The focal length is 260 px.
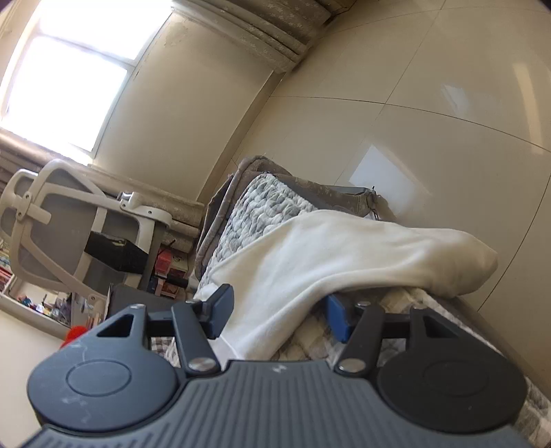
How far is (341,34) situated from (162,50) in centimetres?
129.1

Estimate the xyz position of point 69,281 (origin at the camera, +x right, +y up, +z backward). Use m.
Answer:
(-0.806, -0.207, -0.736)

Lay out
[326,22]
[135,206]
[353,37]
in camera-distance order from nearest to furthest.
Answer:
1. [135,206]
2. [353,37]
3. [326,22]

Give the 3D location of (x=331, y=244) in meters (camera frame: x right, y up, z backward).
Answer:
(0.038, -0.011, -0.175)

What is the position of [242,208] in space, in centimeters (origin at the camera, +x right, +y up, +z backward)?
(-4.7, 2.7, -34.3)

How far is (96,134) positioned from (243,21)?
141.5 centimetres

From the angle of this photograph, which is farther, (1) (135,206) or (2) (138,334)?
(1) (135,206)

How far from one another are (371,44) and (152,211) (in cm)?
128.3

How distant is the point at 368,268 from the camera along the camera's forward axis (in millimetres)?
137

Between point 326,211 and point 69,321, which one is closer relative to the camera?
point 326,211

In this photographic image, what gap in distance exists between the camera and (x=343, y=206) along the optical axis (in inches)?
19.67

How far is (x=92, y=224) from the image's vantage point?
2.710 ft

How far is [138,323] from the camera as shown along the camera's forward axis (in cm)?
7.2

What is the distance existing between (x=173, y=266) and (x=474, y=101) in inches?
80.15

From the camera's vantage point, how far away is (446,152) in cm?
51.7

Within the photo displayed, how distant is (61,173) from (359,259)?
110.9 centimetres

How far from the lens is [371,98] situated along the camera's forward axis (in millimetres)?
837

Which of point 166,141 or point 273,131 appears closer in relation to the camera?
point 273,131

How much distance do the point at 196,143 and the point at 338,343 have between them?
6.604 ft

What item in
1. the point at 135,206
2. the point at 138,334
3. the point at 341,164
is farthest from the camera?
the point at 135,206

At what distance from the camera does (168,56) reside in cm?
147.7

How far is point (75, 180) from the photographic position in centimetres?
79.7

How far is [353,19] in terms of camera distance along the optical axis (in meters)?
1.210
